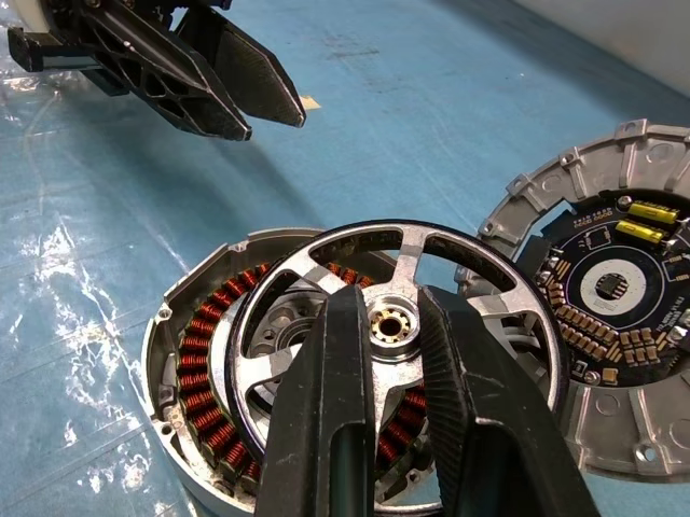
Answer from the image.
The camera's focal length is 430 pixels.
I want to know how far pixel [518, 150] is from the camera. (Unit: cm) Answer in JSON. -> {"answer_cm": 30.4}
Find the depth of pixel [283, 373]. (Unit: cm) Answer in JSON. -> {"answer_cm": 10.4}
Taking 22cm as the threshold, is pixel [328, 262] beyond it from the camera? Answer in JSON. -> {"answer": false}
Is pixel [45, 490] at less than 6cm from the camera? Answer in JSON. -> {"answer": false}
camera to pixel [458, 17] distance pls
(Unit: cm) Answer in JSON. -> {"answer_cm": 47.5}
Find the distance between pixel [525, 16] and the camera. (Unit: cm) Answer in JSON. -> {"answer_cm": 53.1}
